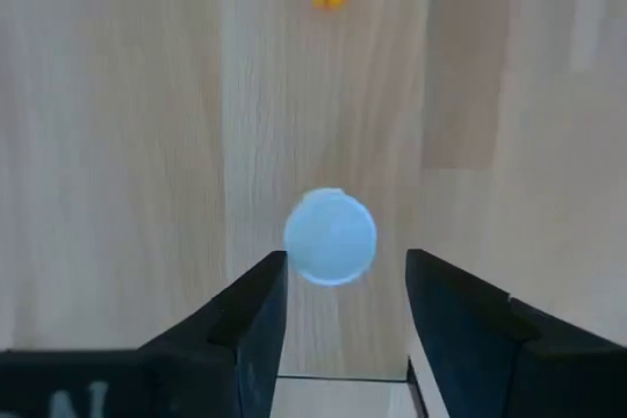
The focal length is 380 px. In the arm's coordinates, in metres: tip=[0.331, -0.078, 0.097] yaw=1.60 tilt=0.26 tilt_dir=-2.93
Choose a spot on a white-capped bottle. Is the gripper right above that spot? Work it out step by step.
White-capped bottle: at (331, 237)
Going straight down, the gripper lands at: (346, 270)
Error right in the picture ≈ -0.004 m
Error up in the picture ≈ 0.010 m
Picture right, in the arm's axes = (cos(yaw), sin(yaw)) = (cos(1.60), sin(1.60)) = (-0.029, 1.000)
Picture up, in the arm's axes = (-sin(yaw), cos(yaw)) = (-1.000, -0.029)
Move = error right × picture right + error up × picture up = -0.004 × (-0.029, 1.000) + 0.010 × (-1.000, -0.029) = (-0.010, -0.004) m
New position = tip + move = (0.331, -0.078) + (-0.010, -0.004) = (0.321, -0.082) m
Length of the move = √((-0.010)² + (-0.004)²) = 0.011 m
Lined up (within 0.02 m)? 0.011 < 0.02, so yes
